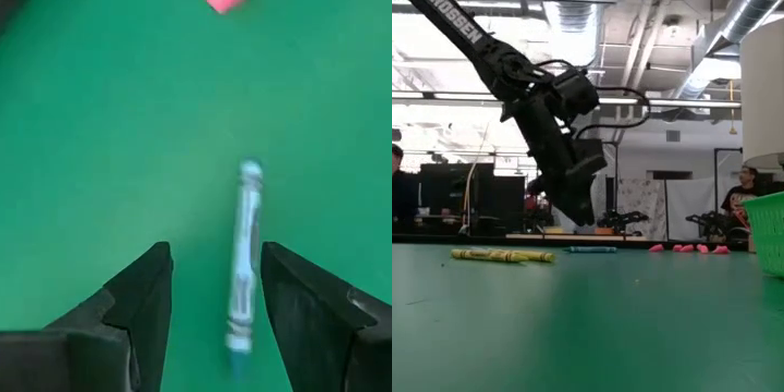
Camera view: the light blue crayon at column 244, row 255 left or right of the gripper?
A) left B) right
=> B
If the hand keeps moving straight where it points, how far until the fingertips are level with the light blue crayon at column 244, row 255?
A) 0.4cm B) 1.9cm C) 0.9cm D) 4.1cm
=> D
